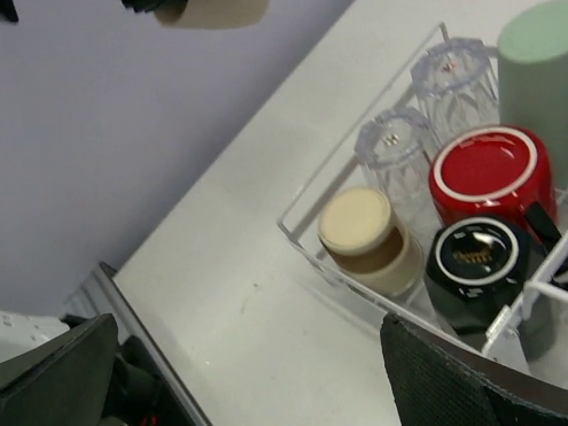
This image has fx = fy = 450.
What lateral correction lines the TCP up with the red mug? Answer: Roughly 0.176 metres right.
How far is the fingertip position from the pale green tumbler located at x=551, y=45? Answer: About 0.299 metres straight-line.
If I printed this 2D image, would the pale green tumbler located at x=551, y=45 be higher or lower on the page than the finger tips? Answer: The pale green tumbler located at x=551, y=45 is higher in the 2D image.
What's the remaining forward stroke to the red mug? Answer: Approx. 0.174 metres.
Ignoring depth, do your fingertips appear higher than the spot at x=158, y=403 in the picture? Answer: Yes.
